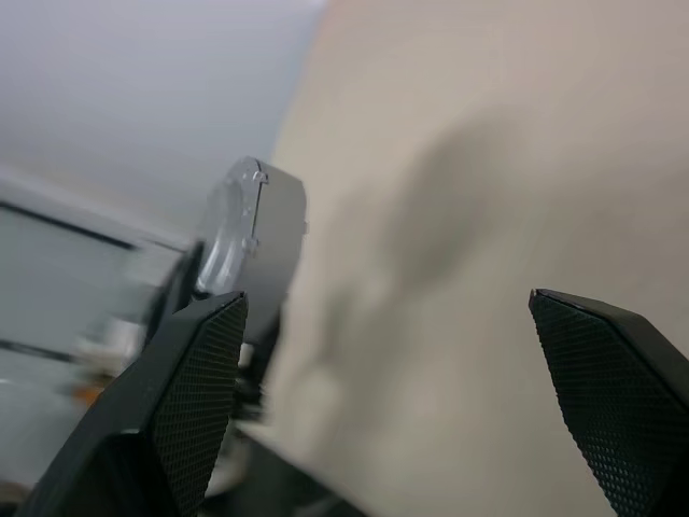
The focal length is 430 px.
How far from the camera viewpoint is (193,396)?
0.228ft

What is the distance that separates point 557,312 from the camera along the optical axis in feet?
0.299

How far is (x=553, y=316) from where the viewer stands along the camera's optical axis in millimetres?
93

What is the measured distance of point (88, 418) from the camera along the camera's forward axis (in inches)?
2.33

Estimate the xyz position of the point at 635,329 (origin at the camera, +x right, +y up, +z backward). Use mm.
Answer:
(52, -12, -73)

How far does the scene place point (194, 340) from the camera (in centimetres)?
7.1

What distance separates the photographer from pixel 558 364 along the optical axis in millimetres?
91

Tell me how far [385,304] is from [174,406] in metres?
0.218

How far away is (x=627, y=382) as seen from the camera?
0.069 m

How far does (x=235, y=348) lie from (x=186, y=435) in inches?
1.15

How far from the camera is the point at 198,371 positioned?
0.071m

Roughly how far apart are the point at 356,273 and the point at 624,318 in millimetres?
246

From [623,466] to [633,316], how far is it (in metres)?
0.026

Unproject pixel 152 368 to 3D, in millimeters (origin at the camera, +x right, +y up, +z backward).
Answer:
(-29, -17, -65)

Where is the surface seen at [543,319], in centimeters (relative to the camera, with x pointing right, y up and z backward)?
(4.7, -1.4, -9.7)

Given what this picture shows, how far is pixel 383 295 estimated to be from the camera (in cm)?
28.0
